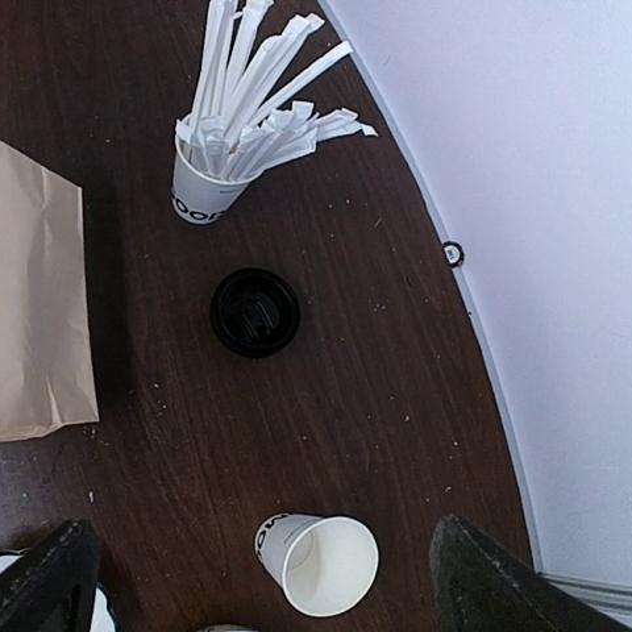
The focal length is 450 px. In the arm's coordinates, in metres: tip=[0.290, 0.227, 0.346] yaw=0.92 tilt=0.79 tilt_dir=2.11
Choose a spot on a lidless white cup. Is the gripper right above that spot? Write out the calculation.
Lidless white cup: pixel (323, 560)
Where the gripper would land: (141, 474)
Offset right in the image ≈ 0.150 m
Offset up in the image ≈ -0.080 m
Image right, in the arm's axes = (cos(yaw), sin(yaw)) = (cos(0.92), sin(0.92)) = (0.606, 0.796)
Image up, in the arm's axes = (-sin(yaw), cos(yaw)) = (-0.796, 0.606)
Move = offset right * image right + offset up * image up = 0.150 * (0.606, 0.796) + (-0.080) * (-0.796, 0.606) = (0.155, 0.071) m
Goal = tip + move = (0.290, 0.227) + (0.155, 0.071) = (0.445, 0.298) m
Length of the move = sqrt(0.155^2 + 0.071^2) = 0.170 m
Lined up (within 0.02 m)? 0.170 >= 0.02, so no
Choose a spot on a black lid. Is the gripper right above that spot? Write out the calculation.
Black lid: pixel (256, 315)
Where the gripper would land: (141, 474)
Offset right in the image ≈ 0.108 m
Offset up in the image ≈ 0.158 m
Image right, in the arm's axes = (cos(yaw), sin(yaw)) = (cos(0.92), sin(0.92)) = (0.606, 0.796)
Image up, in the arm's axes = (-sin(yaw), cos(yaw)) = (-0.796, 0.606)
Move = offset right * image right + offset up * image up = 0.108 * (0.606, 0.796) + 0.158 * (-0.796, 0.606) = (-0.060, 0.182) m
Goal = tip + move = (0.290, 0.227) + (-0.060, 0.182) = (0.230, 0.409) m
Length of the move = sqrt((-0.060)^2 + 0.182^2) = 0.192 m
Lined up (within 0.02 m)? 0.192 >= 0.02, so no
